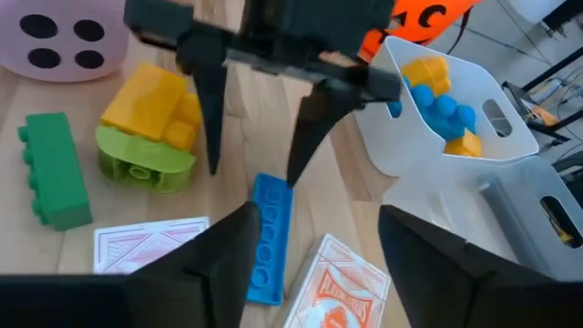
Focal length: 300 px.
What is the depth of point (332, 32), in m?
0.138
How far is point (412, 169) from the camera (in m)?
0.273
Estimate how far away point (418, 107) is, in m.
0.326
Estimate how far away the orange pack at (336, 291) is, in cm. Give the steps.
Real span ≈ 6.8 cm
Endpoints: (299, 277), (382, 310)
Apparent span = √((382 - 299)² + (310 - 277)²) = 89 px
Distance = focal length · real span / apparent span = 300 · 6.8 / 89 = 22.9 cm
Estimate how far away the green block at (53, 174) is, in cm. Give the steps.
Real span ≈ 7.0 cm
Endpoints: (42, 114), (65, 230)
Apparent span = √((65 - 42)² + (230 - 114)²) = 118 px
Distance = focal length · real span / apparent span = 300 · 7.0 / 118 = 17.8 cm
